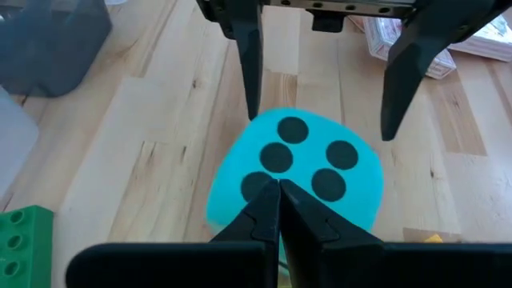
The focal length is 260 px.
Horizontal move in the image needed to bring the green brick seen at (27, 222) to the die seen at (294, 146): right.
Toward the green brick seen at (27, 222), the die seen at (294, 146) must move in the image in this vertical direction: down.
